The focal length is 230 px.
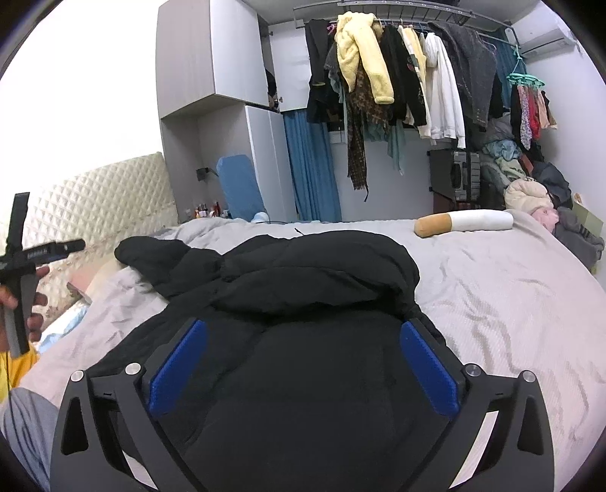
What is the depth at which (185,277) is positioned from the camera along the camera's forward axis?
571mm

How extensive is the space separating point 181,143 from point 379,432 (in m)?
1.774

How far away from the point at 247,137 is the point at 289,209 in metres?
0.874

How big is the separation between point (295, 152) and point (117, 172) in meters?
1.649

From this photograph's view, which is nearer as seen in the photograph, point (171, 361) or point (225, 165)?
point (171, 361)

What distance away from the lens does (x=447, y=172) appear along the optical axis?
5.156 ft

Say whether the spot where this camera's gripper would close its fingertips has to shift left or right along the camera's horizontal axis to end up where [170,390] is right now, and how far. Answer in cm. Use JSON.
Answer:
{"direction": "left", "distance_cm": 5.2}

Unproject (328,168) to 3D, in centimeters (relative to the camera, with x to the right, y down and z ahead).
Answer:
(28.8, -83.5, 216.2)

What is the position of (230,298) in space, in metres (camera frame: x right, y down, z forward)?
(-0.137, 0.088, 0.442)

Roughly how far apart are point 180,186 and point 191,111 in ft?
1.729

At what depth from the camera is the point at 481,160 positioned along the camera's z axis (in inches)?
52.87

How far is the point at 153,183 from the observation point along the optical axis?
1.125 meters

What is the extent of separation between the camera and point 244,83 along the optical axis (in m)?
1.260

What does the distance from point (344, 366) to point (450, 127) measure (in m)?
1.396

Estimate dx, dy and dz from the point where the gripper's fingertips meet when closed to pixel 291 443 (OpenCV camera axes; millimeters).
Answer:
(-10, 166, 57)

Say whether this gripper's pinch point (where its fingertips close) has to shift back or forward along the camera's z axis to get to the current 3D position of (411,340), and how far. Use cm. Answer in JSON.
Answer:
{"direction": "back", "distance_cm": 3.0}

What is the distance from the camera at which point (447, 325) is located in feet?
1.132

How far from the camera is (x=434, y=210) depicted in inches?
81.96

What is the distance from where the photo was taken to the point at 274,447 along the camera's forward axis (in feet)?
0.610

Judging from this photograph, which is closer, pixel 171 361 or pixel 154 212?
pixel 171 361

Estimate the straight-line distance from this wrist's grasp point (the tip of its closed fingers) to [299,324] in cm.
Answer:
25.8

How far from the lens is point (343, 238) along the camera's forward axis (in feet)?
1.350

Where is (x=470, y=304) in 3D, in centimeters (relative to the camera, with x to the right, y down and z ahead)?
(35.0, 10.5, 37.5)

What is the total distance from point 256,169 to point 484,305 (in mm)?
1516

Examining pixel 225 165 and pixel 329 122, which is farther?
pixel 329 122

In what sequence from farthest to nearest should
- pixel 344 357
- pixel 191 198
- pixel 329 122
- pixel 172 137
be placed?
1. pixel 329 122
2. pixel 191 198
3. pixel 172 137
4. pixel 344 357

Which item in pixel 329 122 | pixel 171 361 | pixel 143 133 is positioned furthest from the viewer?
pixel 329 122
